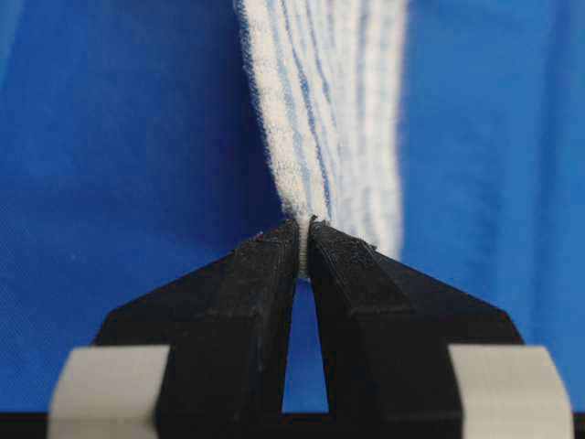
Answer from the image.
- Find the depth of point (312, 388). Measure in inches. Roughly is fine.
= 11
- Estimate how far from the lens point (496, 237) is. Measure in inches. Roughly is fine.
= 12
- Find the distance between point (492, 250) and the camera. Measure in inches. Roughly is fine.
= 12
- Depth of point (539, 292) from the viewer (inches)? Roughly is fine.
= 11
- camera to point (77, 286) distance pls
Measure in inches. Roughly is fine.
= 11
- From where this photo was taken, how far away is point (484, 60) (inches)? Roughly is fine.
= 12
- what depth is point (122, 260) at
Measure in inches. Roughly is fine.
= 11
